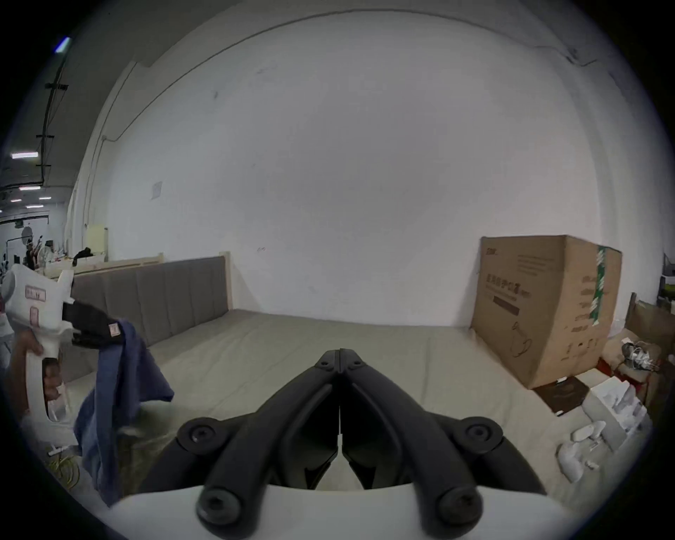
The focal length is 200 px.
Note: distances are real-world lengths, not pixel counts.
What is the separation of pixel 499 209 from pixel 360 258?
33.83 inches

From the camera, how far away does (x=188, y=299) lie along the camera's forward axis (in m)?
0.861

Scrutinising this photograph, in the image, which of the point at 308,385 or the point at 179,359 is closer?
the point at 308,385

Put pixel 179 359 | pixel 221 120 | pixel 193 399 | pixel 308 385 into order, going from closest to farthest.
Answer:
pixel 308 385, pixel 193 399, pixel 179 359, pixel 221 120

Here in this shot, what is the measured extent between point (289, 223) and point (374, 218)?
48.7 centimetres

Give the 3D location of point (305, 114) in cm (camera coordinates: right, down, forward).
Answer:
(-20.1, -99.4, 100.8)

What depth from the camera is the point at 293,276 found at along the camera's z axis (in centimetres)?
115.3

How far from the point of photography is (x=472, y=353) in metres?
0.675

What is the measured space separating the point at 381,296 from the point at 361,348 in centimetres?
35.3

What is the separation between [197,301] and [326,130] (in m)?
1.230

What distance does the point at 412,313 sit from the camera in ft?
3.388

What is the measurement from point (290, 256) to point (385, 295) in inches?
22.90

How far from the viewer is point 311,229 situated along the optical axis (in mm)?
1096

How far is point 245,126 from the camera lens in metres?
1.107

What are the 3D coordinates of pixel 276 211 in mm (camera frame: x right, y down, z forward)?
(-367, -356, 1129)

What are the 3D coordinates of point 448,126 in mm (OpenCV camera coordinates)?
(638, -831, 838)

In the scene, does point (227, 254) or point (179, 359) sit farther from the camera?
point (227, 254)

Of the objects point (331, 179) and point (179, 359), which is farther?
point (331, 179)

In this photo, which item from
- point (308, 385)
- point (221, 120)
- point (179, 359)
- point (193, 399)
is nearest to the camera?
point (308, 385)

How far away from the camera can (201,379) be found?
0.501 metres

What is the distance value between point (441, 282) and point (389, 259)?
0.316m

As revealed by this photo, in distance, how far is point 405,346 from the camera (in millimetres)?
798

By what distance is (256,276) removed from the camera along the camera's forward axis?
1.211 metres
